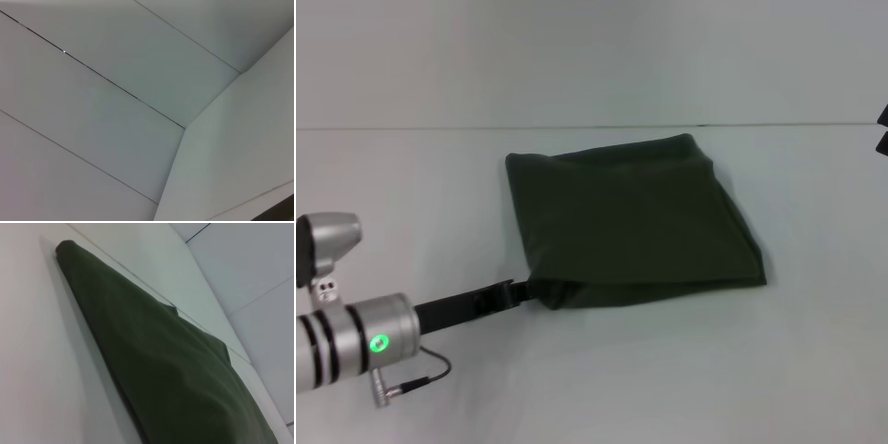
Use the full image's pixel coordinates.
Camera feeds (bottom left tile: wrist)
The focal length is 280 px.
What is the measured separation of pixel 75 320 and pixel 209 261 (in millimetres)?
929

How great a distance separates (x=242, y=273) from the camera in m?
0.974

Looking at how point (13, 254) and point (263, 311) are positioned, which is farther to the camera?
point (263, 311)

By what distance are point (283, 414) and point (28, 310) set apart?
788mm

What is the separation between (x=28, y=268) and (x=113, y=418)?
132mm

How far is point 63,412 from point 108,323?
9.1 cm

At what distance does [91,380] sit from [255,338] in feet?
2.582

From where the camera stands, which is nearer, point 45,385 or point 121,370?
point 45,385

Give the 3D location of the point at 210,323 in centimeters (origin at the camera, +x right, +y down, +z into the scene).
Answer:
(16.4, -2.9, 68.7)

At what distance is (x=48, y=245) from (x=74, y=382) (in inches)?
5.62

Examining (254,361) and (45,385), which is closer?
(45,385)

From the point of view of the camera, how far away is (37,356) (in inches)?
6.98

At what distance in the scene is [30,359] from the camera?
6.74 inches

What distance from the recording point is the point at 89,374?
0.684ft

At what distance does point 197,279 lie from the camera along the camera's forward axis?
2.931 feet

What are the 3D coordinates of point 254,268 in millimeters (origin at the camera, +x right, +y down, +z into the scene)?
(372, -224, 952)

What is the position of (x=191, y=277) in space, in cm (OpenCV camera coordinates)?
(13.8, -16.9, 81.6)

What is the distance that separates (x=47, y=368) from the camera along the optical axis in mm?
178

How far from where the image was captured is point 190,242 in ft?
3.724

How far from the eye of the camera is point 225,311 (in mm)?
977

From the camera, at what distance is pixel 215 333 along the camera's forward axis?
663 mm

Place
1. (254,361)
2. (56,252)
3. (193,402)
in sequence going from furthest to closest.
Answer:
(254,361) > (56,252) > (193,402)

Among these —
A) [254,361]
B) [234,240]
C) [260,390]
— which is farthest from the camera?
[234,240]
